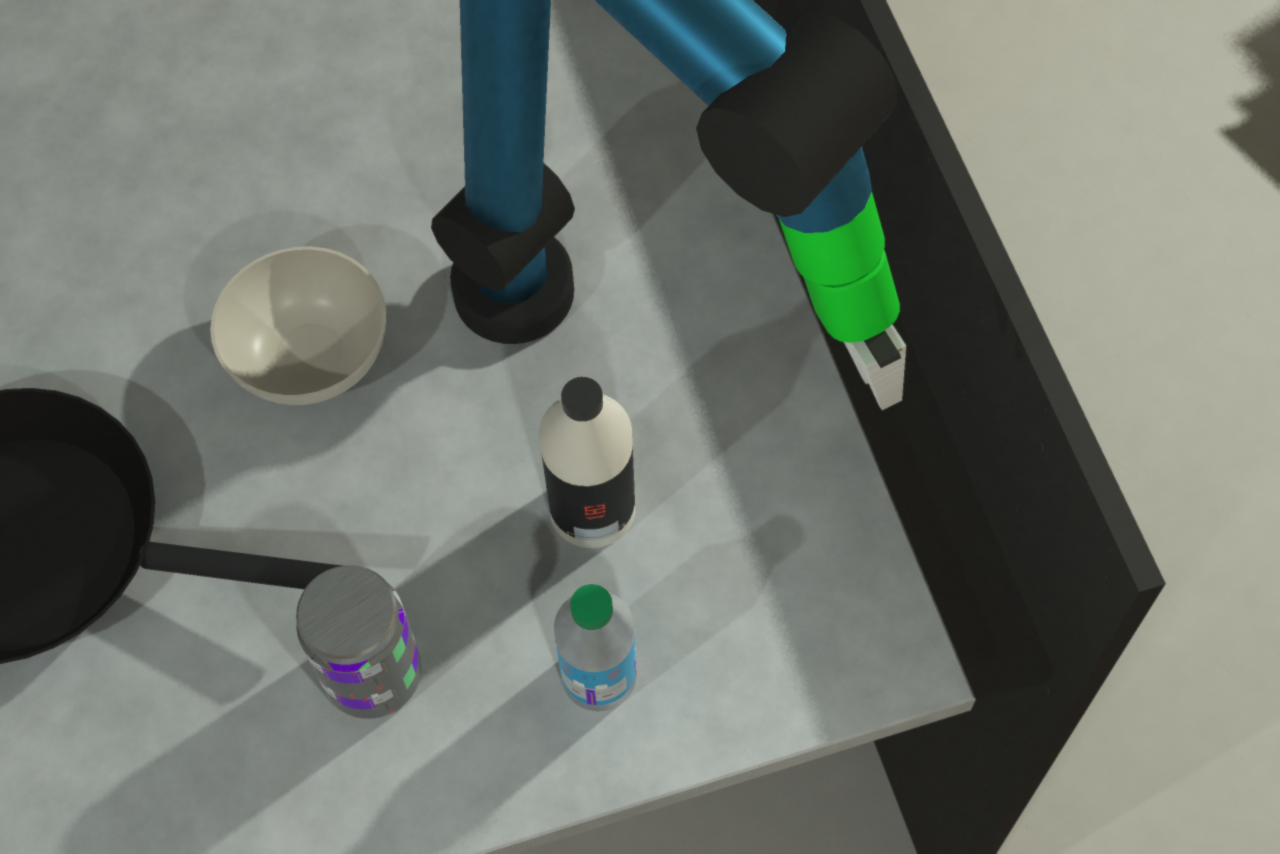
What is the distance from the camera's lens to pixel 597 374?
5.138 ft

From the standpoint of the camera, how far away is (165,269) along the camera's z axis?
5.316ft

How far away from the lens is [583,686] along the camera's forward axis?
1384mm

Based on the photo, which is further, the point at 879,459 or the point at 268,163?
the point at 879,459

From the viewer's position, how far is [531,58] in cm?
124.9

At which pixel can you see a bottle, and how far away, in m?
[588, 465], 1.367 m

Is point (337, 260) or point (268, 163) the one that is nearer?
point (337, 260)

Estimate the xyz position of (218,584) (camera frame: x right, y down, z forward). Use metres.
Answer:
(-0.338, 0.126, 1.484)

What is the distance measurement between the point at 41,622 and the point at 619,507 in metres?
0.47

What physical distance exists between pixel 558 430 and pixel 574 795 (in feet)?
0.92

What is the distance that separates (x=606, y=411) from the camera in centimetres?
135.8

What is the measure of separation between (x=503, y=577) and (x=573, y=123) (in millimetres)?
447

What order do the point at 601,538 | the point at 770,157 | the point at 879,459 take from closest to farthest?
the point at 770,157
the point at 601,538
the point at 879,459

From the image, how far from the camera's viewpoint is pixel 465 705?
4.709ft

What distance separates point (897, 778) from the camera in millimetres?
2241

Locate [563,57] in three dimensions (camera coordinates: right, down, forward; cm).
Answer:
(-7.1, -34.3, 171.9)

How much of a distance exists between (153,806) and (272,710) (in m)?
0.11

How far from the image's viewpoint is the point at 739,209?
5.378 ft

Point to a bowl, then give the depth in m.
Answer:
[299, 325], 1.588 m
